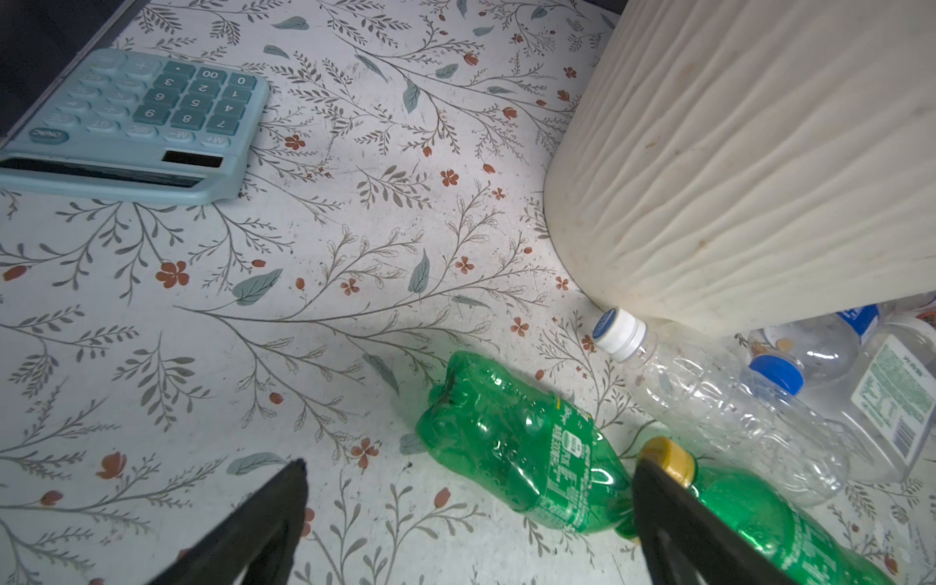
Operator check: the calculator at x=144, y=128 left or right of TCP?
left

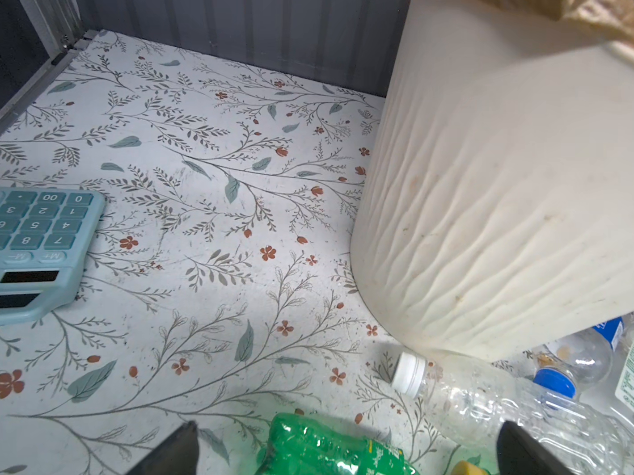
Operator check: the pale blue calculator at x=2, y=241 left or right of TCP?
left

